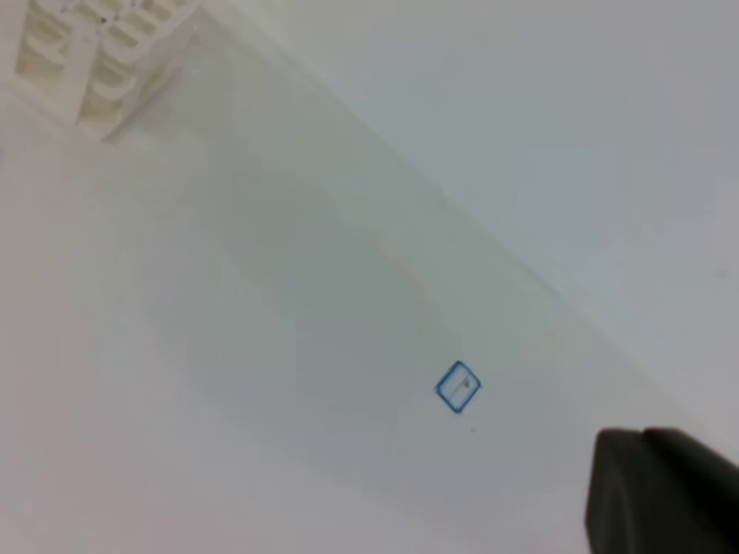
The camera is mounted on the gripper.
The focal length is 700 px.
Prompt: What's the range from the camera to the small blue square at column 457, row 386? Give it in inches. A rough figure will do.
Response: approximately 20 inches

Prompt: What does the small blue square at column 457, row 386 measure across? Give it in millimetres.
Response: approximately 26 millimetres

